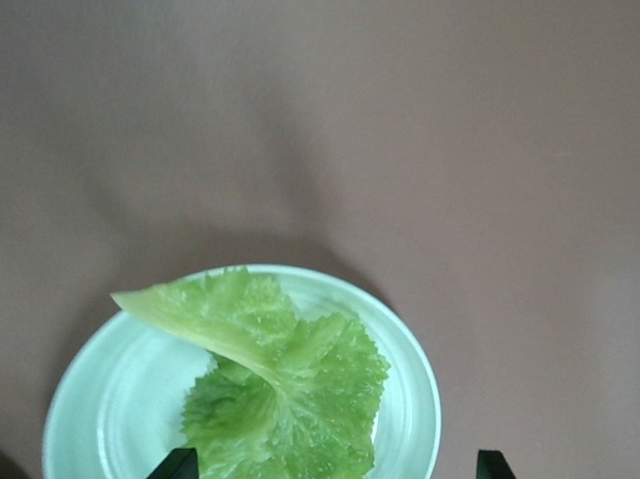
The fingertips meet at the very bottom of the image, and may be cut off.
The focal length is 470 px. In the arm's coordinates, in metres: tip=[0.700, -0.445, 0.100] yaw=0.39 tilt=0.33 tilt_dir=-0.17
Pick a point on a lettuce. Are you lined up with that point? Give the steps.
Lettuce: pixel (278, 419)
Going straight down, the gripper lands at: (303, 383)
Gap right in the picture ≈ -0.014 m
Gap up in the picture ≈ -0.018 m
Picture right, in the arm's axes = (cos(yaw), sin(yaw)) = (cos(0.39), sin(0.39)) = (0.925, 0.380)
Picture up, in the arm's axes = (-sin(yaw), cos(yaw)) = (-0.380, 0.925)
Move = gap right × picture right + gap up × picture up = -0.014 × (0.925, 0.380) + (-0.018) × (-0.380, 0.925) = (-0.006, -0.022) m
Goal = tip + move = (0.700, -0.445) + (-0.006, -0.022) = (0.694, -0.467) m
Length of the move = √((-0.006)² + (-0.022)²) = 0.023 m
Lined up (within 0.02 m)? 0.023 ≥ 0.02, so no
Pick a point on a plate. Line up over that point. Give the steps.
Plate: pixel (115, 411)
Going straight down, the gripper lands at: (303, 383)
Gap right in the picture ≈ -0.092 m
Gap up in the picture ≈ -0.010 m
Picture right, in the arm's axes = (cos(yaw), sin(yaw)) = (cos(0.39), sin(0.39)) = (0.925, 0.380)
Picture up, in the arm's axes = (-sin(yaw), cos(yaw)) = (-0.380, 0.925)
Move = gap right × picture right + gap up × picture up = -0.092 × (0.925, 0.380) + (-0.010) × (-0.380, 0.925) = (-0.081, -0.044) m
Goal = tip + move = (0.700, -0.445) + (-0.081, -0.044) = (0.619, -0.489) m
Length of the move = √((-0.081)² + (-0.044)²) = 0.092 m
Already lined up (within 0.02 m)? 0.092 ≥ 0.02, so no
